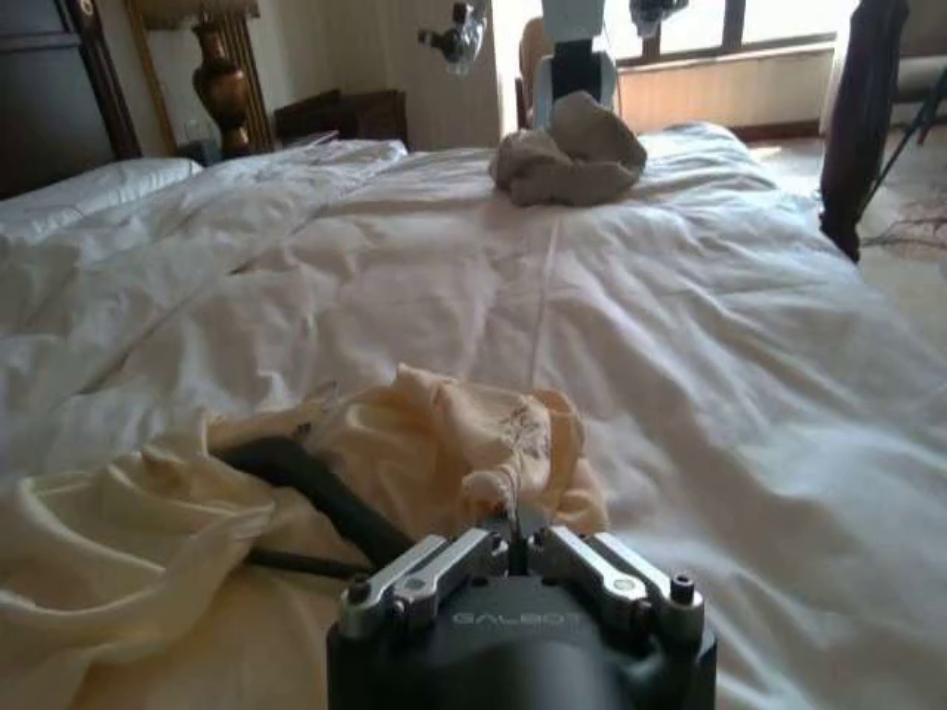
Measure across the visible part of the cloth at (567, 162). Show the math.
Real span ≈ 29.2 cm
Endpoints: (514, 200), (623, 123)
Span in pixels = sqrt((623 - 514)^2 + (200 - 123)^2) = 133 px
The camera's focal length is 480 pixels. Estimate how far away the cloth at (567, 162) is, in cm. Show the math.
Depth = focal length * real span / span in pixels = 480 * 29.2 / 133 = 105.4 cm
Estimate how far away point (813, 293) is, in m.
0.584
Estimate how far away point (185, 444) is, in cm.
48.7
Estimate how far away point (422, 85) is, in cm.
333.5
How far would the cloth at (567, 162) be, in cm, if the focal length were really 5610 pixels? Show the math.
Depth = focal length * real span / span in pixels = 5610 * 29.2 / 133 = 1231.7 cm
